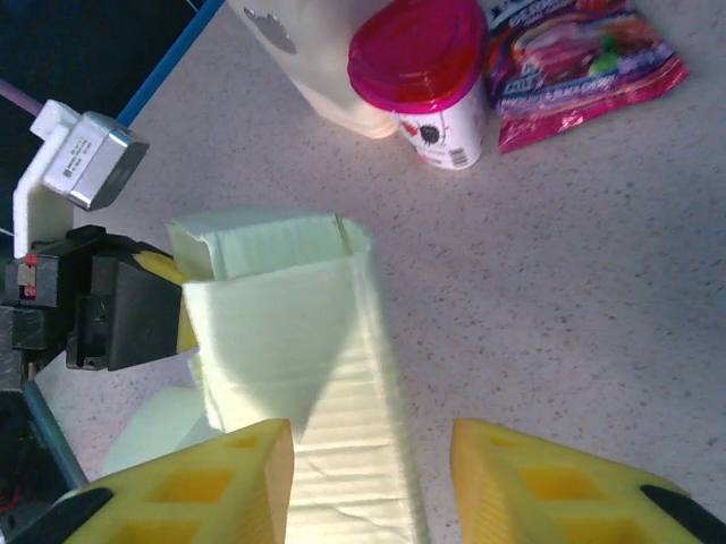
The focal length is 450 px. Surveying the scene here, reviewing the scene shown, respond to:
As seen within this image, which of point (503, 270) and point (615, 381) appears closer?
point (615, 381)

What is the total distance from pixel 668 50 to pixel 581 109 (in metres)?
0.064

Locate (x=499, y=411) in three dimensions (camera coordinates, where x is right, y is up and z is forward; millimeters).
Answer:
(87, -87, 284)

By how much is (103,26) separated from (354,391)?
717 mm

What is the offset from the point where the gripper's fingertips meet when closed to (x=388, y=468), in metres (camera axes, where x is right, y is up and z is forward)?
(0.004, -0.011, 0.011)

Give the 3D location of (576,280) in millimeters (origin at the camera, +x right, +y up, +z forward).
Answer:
(141, -3, 294)

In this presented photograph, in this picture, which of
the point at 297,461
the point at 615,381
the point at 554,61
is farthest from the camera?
the point at 554,61

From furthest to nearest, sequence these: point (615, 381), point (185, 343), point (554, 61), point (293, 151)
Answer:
1. point (293, 151)
2. point (554, 61)
3. point (615, 381)
4. point (185, 343)

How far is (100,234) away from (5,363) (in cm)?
8.5

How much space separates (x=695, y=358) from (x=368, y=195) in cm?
26.3

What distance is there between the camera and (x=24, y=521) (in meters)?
0.411

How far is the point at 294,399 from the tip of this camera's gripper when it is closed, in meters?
0.021

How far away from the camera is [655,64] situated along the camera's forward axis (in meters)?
0.301

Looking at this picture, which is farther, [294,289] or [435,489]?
[435,489]

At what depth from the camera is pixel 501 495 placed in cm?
6.1

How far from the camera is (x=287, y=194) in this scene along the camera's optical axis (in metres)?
0.435

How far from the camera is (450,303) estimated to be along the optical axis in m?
0.324

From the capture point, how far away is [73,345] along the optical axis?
0.710 feet

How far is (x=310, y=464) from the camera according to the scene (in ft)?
0.346

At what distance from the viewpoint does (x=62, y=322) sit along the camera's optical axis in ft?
0.669

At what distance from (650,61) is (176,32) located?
2.142ft

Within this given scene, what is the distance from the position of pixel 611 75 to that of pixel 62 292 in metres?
0.356

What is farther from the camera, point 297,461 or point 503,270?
point 503,270

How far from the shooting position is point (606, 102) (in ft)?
1.025

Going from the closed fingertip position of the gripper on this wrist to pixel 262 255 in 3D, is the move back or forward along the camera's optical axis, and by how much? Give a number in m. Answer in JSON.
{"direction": "forward", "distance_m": 0.019}

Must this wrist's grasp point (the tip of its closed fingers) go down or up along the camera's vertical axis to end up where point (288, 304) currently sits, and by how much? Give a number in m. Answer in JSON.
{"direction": "up", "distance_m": 0.028}

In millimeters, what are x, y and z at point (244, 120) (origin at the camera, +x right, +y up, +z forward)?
(-138, 180, 510)
